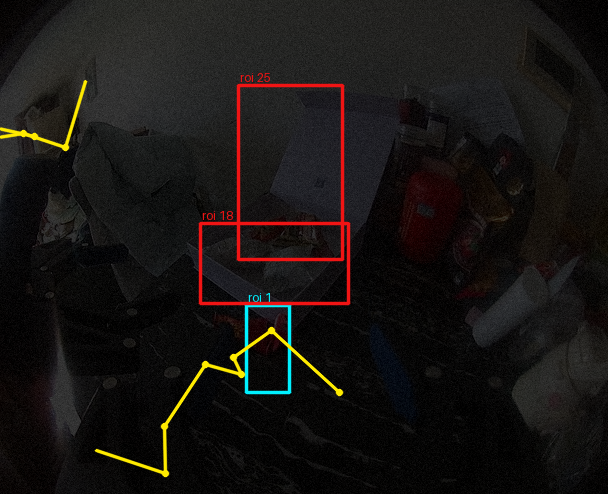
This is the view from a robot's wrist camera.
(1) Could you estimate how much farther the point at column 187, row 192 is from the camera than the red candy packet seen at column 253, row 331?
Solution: 0.579 metres
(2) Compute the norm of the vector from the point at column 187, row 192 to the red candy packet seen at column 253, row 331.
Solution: 0.811 metres
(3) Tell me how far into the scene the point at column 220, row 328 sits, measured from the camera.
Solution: 0.107 metres
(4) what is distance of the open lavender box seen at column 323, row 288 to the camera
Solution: 0.347 metres
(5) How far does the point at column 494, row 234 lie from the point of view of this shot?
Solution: 0.294 metres
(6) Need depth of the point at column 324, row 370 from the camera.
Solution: 0.266 metres
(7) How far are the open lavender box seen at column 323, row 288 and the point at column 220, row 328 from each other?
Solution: 0.251 metres
